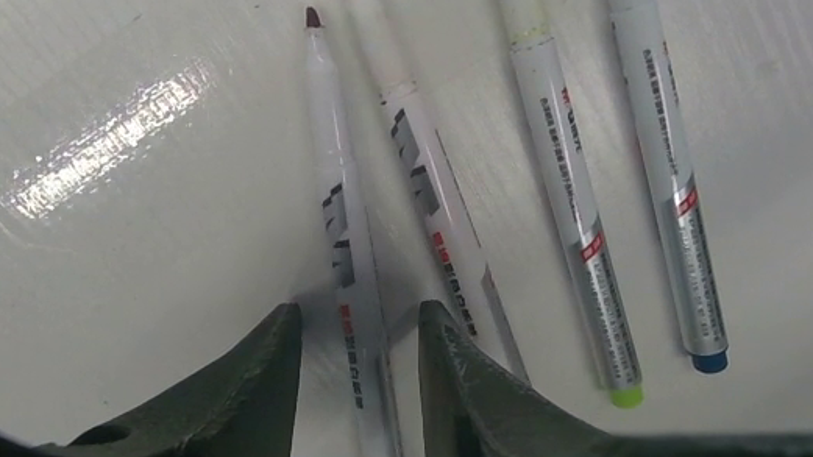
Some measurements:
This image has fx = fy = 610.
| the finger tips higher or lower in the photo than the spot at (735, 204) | lower |
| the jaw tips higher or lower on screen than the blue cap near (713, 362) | higher |
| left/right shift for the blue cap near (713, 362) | 4 inches right |
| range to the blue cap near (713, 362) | 6 inches |
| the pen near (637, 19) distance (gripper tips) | 4 inches |
